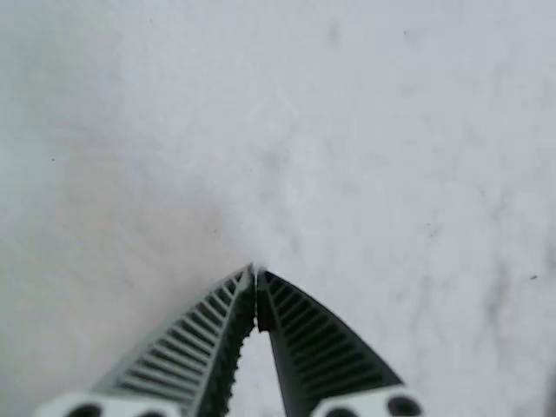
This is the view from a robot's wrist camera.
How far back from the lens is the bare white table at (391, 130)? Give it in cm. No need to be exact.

around 16 cm

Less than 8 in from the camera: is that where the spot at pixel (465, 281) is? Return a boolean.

true

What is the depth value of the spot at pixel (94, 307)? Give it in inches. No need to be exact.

around 6 in

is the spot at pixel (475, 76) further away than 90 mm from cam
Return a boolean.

true

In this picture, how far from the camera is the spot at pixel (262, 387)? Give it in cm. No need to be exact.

around 15 cm

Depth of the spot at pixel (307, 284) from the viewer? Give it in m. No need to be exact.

around 0.15 m

